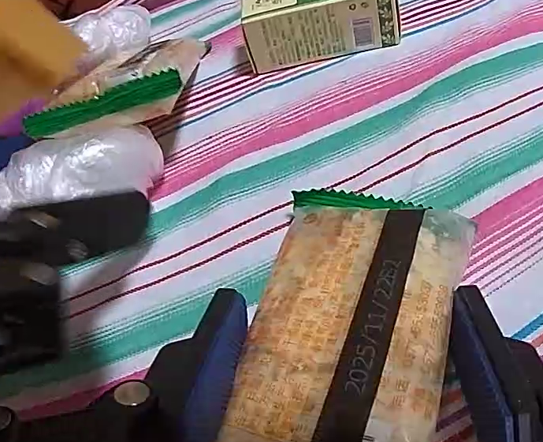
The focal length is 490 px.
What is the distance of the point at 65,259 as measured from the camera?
118mm

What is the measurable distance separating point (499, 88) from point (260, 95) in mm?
103

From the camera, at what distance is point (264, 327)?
116 millimetres

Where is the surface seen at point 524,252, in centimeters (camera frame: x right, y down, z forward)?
(7.1, 1.0, 12.5)

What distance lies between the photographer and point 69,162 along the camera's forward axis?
0.515ft

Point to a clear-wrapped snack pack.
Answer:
(340,393)

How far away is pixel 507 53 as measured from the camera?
0.185 m

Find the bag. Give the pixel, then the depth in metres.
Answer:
(72,167), 0.157 metres

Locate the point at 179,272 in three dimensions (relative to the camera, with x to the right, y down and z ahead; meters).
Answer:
(-0.030, 0.017, 0.156)

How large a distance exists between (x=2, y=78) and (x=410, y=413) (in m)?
0.203

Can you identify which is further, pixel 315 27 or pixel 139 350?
pixel 315 27

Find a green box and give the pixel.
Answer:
[321, 17]

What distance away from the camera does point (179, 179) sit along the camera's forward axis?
0.615 feet

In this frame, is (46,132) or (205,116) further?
(205,116)

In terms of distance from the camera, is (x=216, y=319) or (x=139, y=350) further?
(x=139, y=350)

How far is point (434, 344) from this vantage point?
0.104 metres

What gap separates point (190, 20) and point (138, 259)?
0.597 ft

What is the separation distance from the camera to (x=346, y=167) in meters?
0.168

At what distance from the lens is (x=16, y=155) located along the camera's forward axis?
163mm

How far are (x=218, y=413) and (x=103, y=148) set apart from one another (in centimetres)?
10.3
